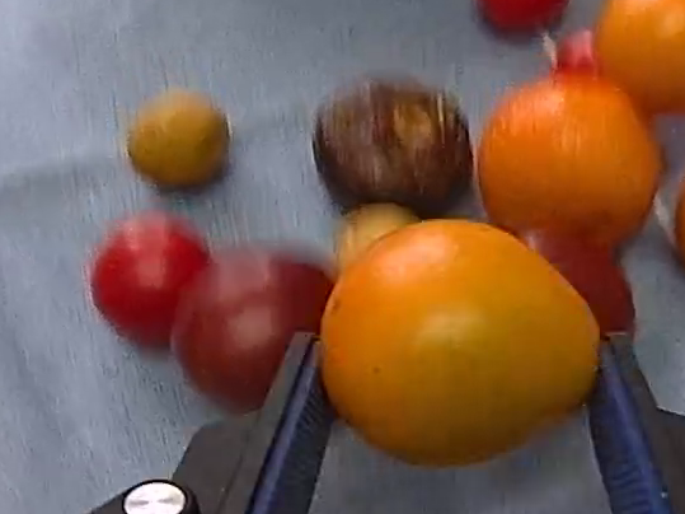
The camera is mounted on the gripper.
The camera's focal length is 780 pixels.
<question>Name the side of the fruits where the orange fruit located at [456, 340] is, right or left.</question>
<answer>left</answer>
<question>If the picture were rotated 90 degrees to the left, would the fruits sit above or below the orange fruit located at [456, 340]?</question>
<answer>above</answer>
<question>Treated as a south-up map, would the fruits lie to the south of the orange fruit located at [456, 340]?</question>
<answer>yes</answer>
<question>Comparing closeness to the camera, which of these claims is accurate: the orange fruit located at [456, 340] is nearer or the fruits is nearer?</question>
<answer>the orange fruit is nearer</answer>
